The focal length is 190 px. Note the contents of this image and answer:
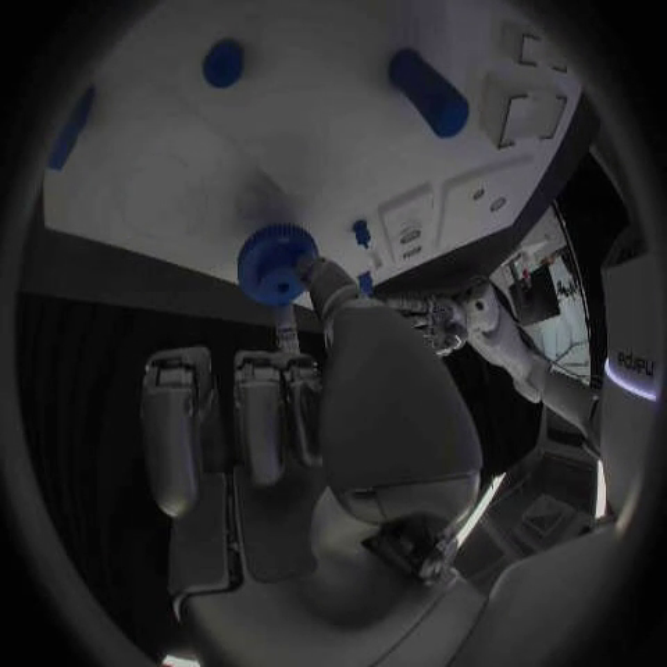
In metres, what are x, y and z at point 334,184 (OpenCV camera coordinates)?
(0.005, -0.085, 0.119)

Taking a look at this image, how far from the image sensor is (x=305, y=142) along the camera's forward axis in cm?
7.7

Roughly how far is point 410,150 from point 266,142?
0.319 ft

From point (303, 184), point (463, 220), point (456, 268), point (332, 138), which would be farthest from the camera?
point (456, 268)

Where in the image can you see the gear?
(277, 266)

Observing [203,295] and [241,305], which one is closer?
[203,295]

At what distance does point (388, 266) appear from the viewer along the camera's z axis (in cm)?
27.1

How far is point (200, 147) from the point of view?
0.066 meters

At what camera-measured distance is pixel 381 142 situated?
8.6 cm

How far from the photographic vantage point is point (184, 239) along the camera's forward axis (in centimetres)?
11.4

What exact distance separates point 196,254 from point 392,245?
202 mm

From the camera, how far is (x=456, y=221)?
0.181 m

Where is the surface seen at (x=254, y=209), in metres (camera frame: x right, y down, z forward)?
(-0.053, -0.072, 0.119)

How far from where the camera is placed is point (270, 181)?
10.3cm

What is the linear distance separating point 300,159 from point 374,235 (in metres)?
0.124

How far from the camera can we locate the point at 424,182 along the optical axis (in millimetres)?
130

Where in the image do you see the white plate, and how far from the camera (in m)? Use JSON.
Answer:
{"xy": [181, 167], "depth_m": 0.070}

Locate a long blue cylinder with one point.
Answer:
[427, 93]

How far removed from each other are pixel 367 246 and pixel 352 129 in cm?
9.8

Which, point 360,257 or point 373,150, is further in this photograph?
point 360,257
